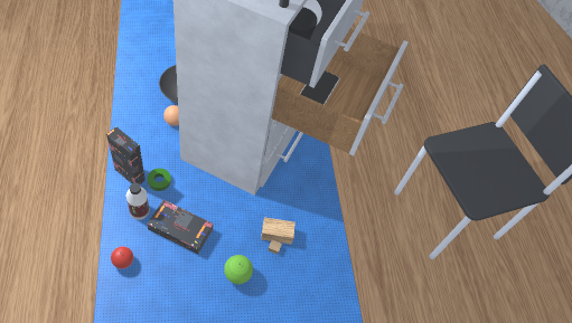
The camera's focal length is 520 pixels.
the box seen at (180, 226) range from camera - 1.5 m
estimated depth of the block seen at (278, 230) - 1.5 m
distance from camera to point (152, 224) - 1.4 m
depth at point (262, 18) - 1.0 m
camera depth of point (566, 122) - 2.2 m
